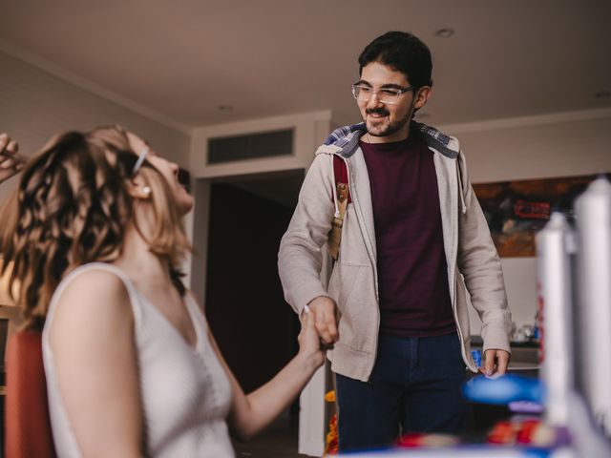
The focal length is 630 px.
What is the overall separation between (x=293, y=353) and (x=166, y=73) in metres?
4.39

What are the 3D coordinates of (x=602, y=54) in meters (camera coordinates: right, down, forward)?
(1.90, -1.11, 4.02)

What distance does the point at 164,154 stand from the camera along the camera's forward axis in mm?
5387

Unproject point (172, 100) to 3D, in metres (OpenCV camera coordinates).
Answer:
(-1.06, -1.02, 4.99)

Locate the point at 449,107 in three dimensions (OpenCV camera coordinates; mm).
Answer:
(1123, -952, 4926)

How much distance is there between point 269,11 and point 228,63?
79 cm

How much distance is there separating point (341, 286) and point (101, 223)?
841 millimetres

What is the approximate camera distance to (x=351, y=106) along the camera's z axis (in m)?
5.00

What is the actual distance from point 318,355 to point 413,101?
2.86ft

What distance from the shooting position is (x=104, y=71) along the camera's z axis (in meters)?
4.45

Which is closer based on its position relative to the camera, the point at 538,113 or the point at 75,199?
the point at 75,199

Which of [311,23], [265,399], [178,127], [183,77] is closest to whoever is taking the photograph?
[265,399]

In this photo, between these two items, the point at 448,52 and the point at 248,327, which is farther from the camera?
the point at 248,327

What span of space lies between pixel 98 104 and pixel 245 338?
300 centimetres

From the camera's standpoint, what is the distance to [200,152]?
5695mm

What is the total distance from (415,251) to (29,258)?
3.22ft

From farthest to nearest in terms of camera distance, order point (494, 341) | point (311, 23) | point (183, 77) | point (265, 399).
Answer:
point (183, 77) → point (311, 23) → point (494, 341) → point (265, 399)

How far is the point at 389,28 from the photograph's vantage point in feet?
12.3

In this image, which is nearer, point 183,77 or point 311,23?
point 311,23

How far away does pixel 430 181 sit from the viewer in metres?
1.70

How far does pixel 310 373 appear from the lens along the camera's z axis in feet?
3.63

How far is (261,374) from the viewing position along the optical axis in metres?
6.99

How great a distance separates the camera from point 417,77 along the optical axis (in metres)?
1.72
